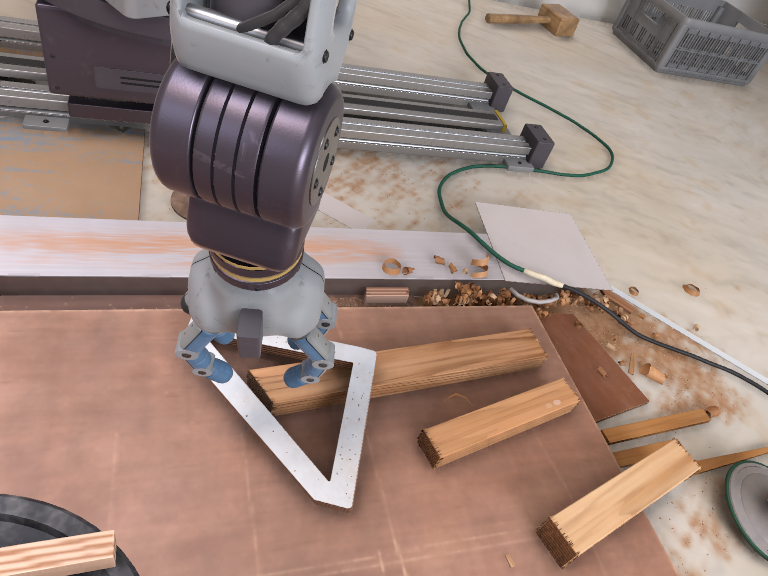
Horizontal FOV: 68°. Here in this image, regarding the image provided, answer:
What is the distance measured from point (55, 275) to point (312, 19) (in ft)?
1.780

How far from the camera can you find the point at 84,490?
1.661 ft

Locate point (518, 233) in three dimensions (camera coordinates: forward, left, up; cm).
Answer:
(91.9, -21.6, 8.7)

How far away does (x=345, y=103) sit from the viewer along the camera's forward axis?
1102 mm

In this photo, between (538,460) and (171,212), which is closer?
(538,460)

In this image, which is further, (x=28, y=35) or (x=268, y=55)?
(x=28, y=35)

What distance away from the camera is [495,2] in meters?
1.889

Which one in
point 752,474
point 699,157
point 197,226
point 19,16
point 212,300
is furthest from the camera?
point 699,157

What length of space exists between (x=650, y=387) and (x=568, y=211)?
1.303 ft

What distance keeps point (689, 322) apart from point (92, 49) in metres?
0.982

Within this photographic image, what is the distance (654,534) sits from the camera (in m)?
0.619

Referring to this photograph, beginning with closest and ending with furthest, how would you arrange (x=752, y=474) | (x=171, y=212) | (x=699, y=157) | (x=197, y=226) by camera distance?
(x=197, y=226), (x=752, y=474), (x=171, y=212), (x=699, y=157)

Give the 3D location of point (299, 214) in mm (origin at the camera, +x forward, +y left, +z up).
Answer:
(274, 41, 35)

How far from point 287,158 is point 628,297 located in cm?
81.6

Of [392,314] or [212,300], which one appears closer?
[212,300]

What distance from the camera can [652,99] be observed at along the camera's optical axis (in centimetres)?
161.9

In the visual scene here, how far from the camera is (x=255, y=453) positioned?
57.0 cm

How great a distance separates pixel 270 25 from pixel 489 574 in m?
0.511

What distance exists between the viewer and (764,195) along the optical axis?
135.4cm

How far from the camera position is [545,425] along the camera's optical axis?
0.686 m

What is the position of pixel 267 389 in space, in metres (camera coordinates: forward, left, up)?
(0.594, 0.121, -0.105)

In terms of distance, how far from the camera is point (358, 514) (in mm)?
553

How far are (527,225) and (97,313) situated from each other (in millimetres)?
646
